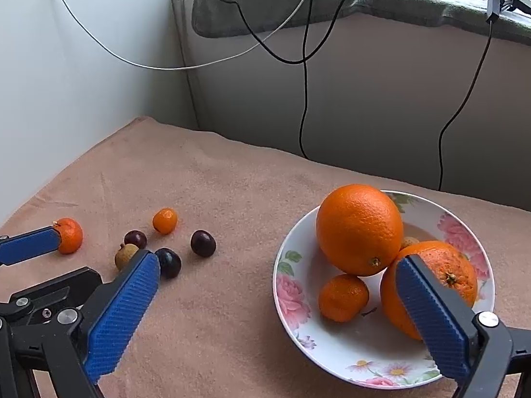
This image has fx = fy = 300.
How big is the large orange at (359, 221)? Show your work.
Actual size ≈ 6.6 cm
Edges: (359, 184), (359, 276)
Size in pixels = 276 − 184 = 92 px
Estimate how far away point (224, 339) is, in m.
0.20
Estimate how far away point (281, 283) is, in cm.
20.9
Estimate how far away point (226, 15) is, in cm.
45.0
